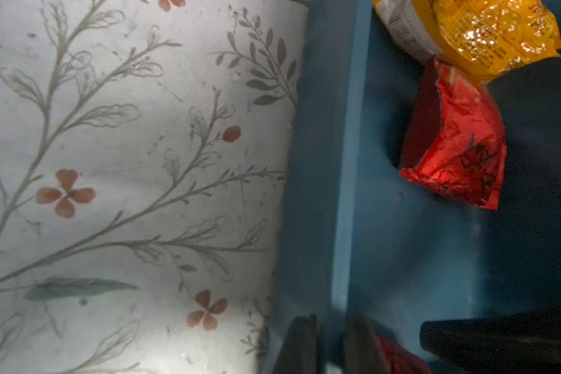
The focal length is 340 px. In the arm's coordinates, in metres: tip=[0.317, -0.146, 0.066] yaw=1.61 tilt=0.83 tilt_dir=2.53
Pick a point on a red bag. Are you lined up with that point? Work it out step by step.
Red bag: pixel (453, 151)
Going straight down, the gripper lands at: (255, 292)
Gap right in the image ≈ 0.083 m
Gap up in the image ≈ 0.056 m
Image right, in the arm's axes = (cos(yaw), sin(yaw)) = (cos(1.61), sin(1.61)) = (-0.039, 0.999)
Image up, in the arm's axes = (-sin(yaw), cos(yaw)) = (-0.999, -0.039)
Move = gap right · image right + gap up · image up = 0.083 · (-0.039, 0.999) + 0.056 · (-0.999, -0.039) = (-0.059, 0.081) m
Goal = tip + move = (0.317, -0.146) + (-0.059, 0.081) = (0.258, -0.065) m
Length of the move = √((-0.059)² + 0.081²) = 0.100 m
Lined up (within 0.02 m)? 0.100 ≥ 0.02, so no
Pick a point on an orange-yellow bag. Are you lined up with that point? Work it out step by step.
Orange-yellow bag: pixel (460, 5)
Going straight down, the gripper lands at: (255, 292)
Gap right in the image ≈ 0.074 m
Gap up in the image ≈ 0.115 m
Image right, in the arm's axes = (cos(yaw), sin(yaw)) = (cos(1.61), sin(1.61)) = (-0.039, 0.999)
Image up, in the arm's axes = (-sin(yaw), cos(yaw)) = (-0.999, -0.039)
Move = gap right · image right + gap up · image up = 0.074 · (-0.039, 0.999) + 0.115 · (-0.999, -0.039) = (-0.118, 0.069) m
Goal = tip + move = (0.317, -0.146) + (-0.118, 0.069) = (0.199, -0.077) m
Length of the move = √((-0.118)² + 0.069²) = 0.137 m
Lined up (within 0.02 m)? 0.137 ≥ 0.02, so no
